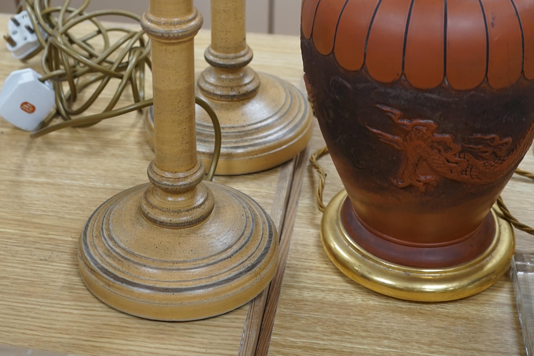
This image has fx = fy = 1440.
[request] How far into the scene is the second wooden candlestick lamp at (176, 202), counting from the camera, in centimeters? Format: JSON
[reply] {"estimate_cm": 100.0}
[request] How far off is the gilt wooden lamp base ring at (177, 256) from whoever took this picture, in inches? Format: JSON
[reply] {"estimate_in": 38.7}
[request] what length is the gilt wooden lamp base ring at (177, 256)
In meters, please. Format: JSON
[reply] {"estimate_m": 0.135}
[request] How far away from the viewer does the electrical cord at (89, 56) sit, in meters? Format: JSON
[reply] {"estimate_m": 1.290}
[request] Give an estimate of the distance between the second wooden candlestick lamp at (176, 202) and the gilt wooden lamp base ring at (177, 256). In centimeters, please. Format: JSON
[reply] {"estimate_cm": 3.8}
